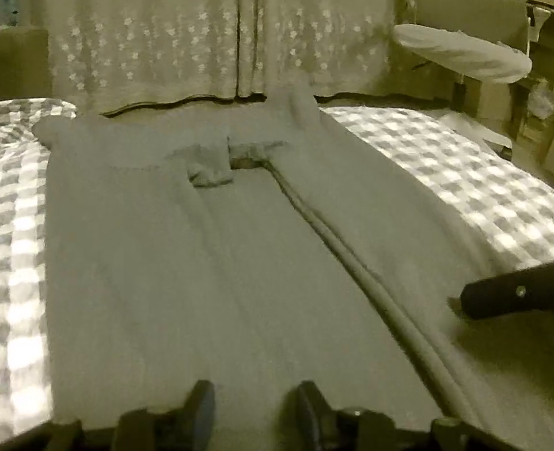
1. Pixel [221, 215] and pixel [151, 323]: distance, in cm? Digits only.
10.0
2. From this vantage point, how far off is pixel [7, 45], in cm? Digits only.
51.7
3. What's the camera-distance offset of pixel [478, 361] beyond pixel [101, 404], in cm? Digits only.
2.7
4. How much farther into the scene does pixel [380, 11] lie than pixel [151, 323], in cm? Digits only.
163.8
5. Is pixel [221, 215] nearer to the camera than pixel [351, 169], or the other way round?
pixel [221, 215]
6. what's the real distance pixel [351, 169] to pixel [380, 11]
In cm, please. Digits only.
184.0
